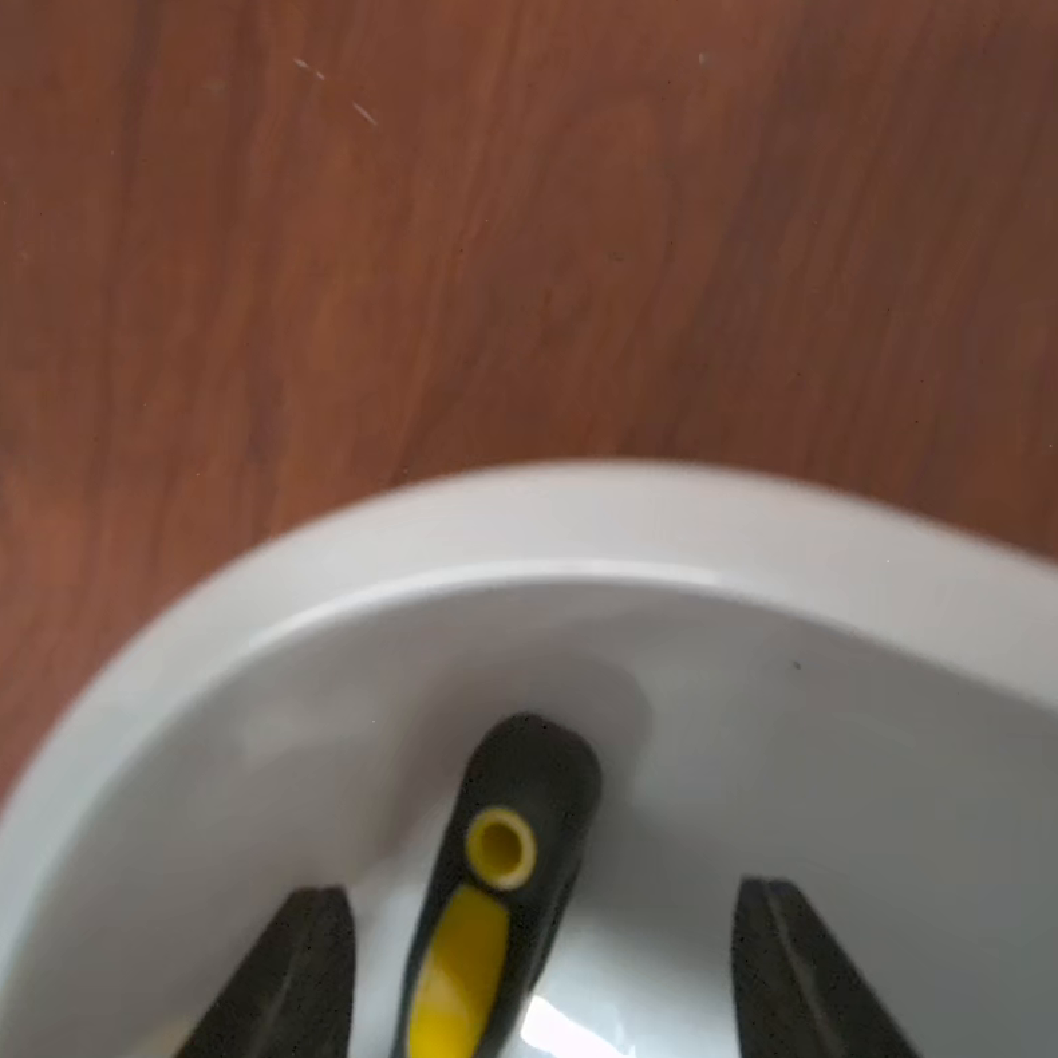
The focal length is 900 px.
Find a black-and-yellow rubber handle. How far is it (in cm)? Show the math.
Position in the image: (516, 832)
Edge pixels: (408, 966), (523, 1005)
Apparent span = √((523 − 408)² + (1005 − 966)²) = 121 px
Physical span ≈ 1.4 cm
Depth = focal length × physical span / apparent span = 900 × 1.4 / 121 = 10.4 cm
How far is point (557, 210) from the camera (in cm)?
11.4
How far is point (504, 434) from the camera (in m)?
0.12
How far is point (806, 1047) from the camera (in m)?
0.07
